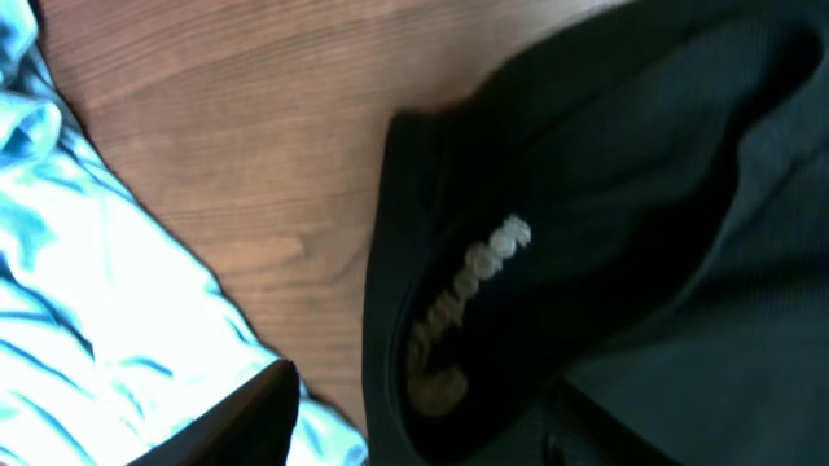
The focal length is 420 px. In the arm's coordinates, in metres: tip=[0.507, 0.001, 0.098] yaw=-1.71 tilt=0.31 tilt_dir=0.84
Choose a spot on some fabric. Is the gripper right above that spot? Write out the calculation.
Fabric: pixel (131, 347)
Going straight down, the gripper lands at: (467, 256)
Gap right in the picture ≈ -0.205 m
Gap up in the picture ≈ -0.082 m
Picture right, in the arm's axes = (cos(yaw), sin(yaw)) = (cos(-1.71), sin(-1.71)) = (-0.139, -0.990)
Picture up, in the arm's axes = (-sin(yaw), cos(yaw)) = (0.990, -0.139)
Move = gap right · picture right + gap up · picture up = -0.205 · (-0.139, -0.990) + (-0.082) · (0.990, -0.139) = (-0.053, 0.214) m
New position = tip + move = (0.507, 0.001) + (-0.053, 0.214) = (0.454, 0.215) m
Length of the move = √((-0.053)² + 0.214²) = 0.220 m
Lined up (within 0.02 m)? 0.220 ≥ 0.02, so no
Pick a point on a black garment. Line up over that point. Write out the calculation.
Black garment: pixel (637, 137)
Going straight down, the gripper lands at: (467, 256)
Gap right in the picture ≈ 0.060 m
Gap up in the picture ≈ 0.051 m
Picture right, in the arm's axes = (cos(yaw), sin(yaw)) = (cos(-1.71), sin(-1.71)) = (-0.139, -0.990)
Picture up, in the arm's axes = (-sin(yaw), cos(yaw)) = (0.990, -0.139)
Move = gap right · picture right + gap up · picture up = 0.060 · (-0.139, -0.990) + 0.051 · (0.990, -0.139) = (0.042, -0.066) m
New position = tip + move = (0.507, 0.001) + (0.042, -0.066) = (0.549, -0.065) m
Length of the move = √(0.042² + (-0.066)²) = 0.078 m
Lined up to begin with (within 0.02 m)? 0.078 ≥ 0.02, so no
